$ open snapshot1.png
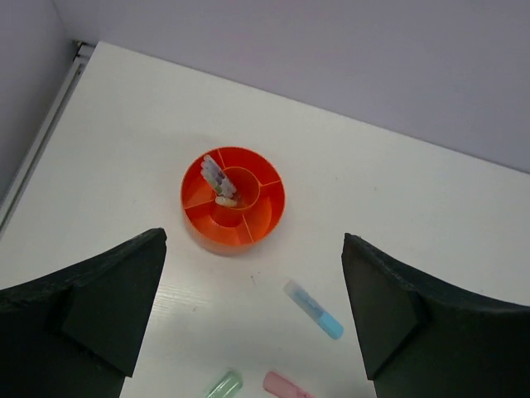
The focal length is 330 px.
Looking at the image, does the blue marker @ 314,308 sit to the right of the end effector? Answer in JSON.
{"estimate": true}
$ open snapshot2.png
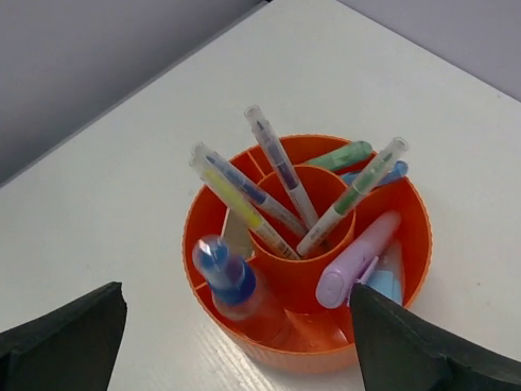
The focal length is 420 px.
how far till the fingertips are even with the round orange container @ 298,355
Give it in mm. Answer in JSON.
{"estimate_mm": 12}
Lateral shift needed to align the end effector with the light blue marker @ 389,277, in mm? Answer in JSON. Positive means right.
{"right_mm": 79}
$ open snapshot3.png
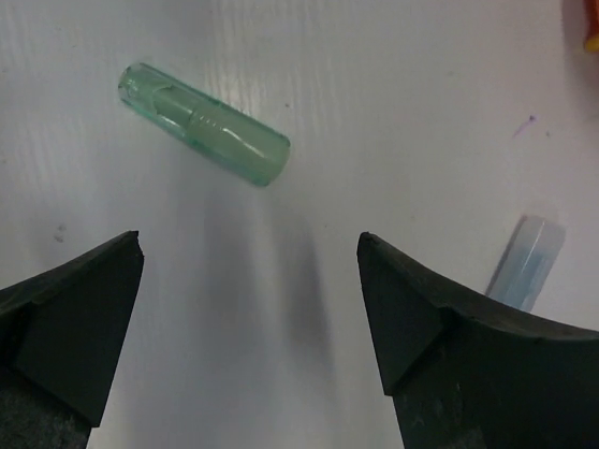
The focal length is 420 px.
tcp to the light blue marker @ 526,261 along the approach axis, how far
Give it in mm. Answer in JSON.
{"estimate_mm": 34}
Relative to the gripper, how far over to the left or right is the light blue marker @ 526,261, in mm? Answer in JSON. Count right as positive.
{"right_mm": 147}
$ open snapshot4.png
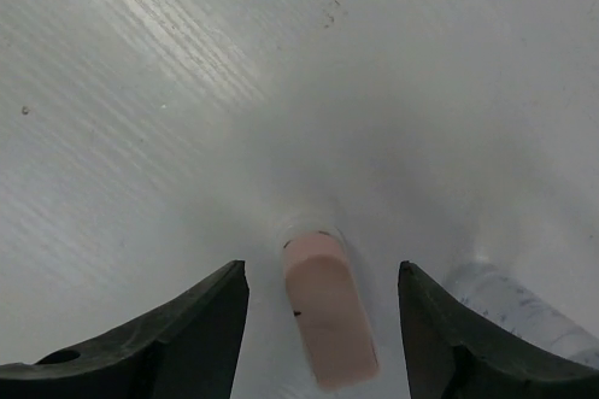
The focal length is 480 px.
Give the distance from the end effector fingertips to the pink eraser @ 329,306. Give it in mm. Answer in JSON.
{"estimate_mm": 13}
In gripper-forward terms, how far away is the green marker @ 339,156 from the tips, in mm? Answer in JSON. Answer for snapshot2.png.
{"estimate_mm": 124}
